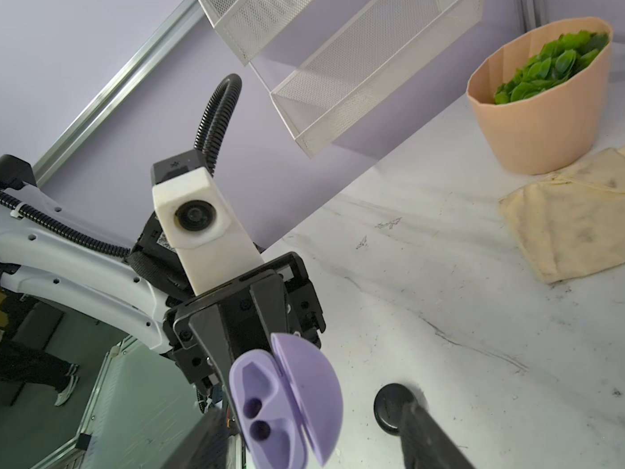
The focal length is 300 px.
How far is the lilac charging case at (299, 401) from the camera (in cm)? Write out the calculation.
Real size ≈ 4.3 cm
Opposite edges: (239, 426), (339, 385)
Size in pixels = √((339 - 239)² + (426 - 385)²) = 108 px
Distance from the camera = focal length · real size / size in pixels = 300 · 4.3 / 108 = 11.9 cm
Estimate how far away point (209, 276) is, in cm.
20.3
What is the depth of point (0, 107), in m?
0.51
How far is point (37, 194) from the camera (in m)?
0.29
